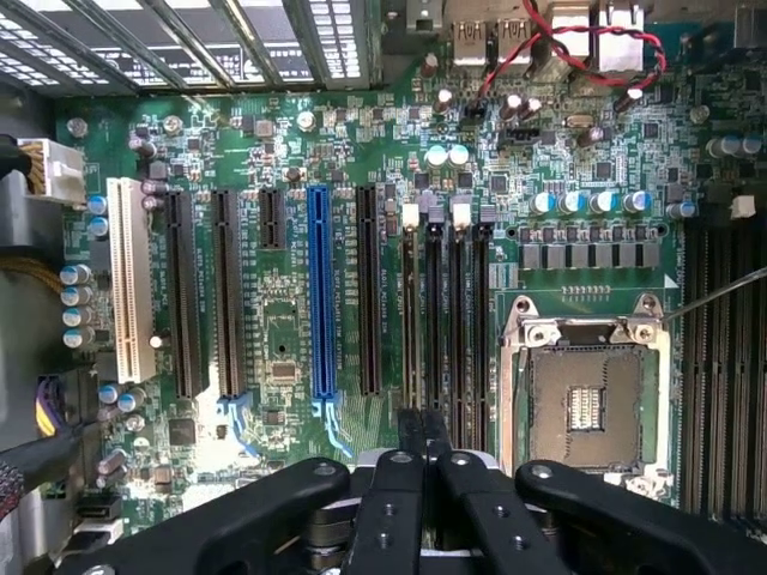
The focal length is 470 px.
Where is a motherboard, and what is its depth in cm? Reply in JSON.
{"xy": [300, 266], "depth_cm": 21.0}
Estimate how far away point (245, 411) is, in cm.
21.5
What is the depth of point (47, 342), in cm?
20.4
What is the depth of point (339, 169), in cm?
20.7
